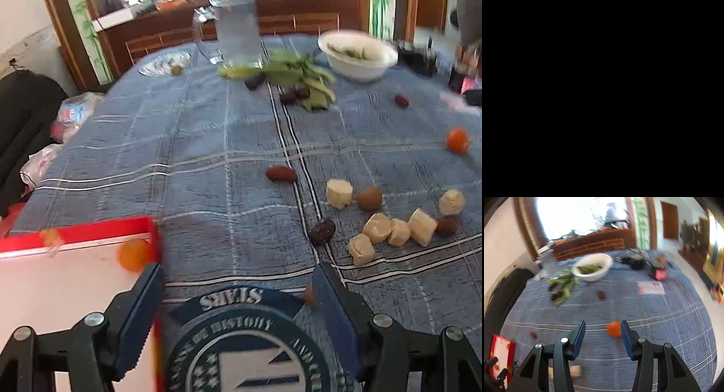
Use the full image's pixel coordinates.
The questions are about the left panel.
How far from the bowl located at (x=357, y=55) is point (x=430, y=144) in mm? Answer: Approx. 213 millimeters.
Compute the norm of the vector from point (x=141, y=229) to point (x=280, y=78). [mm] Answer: Approx. 332 millimeters.
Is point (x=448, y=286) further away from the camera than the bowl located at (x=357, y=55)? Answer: No.
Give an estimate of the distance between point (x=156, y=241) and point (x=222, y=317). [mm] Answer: Approx. 90 millimeters.
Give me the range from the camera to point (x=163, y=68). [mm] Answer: Approx. 522 millimeters.
